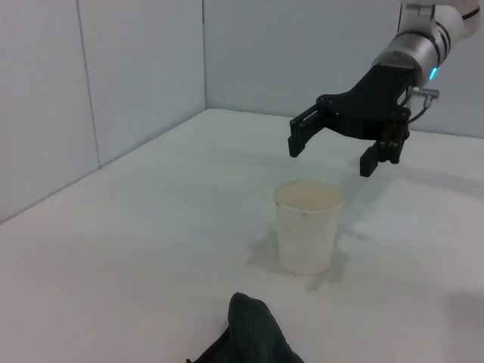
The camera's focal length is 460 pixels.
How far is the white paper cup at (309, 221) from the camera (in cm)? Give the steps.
Real size ≈ 9.7 cm
Opposite edges: (309, 180), (309, 275)
Size in pixels = 275 - 180 = 95 px
Distance = focal length × real size / size in pixels = 460 × 9.7 / 95 = 47.0 cm
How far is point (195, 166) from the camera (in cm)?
72.3
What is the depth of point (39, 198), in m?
0.602
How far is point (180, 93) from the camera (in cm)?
90.2
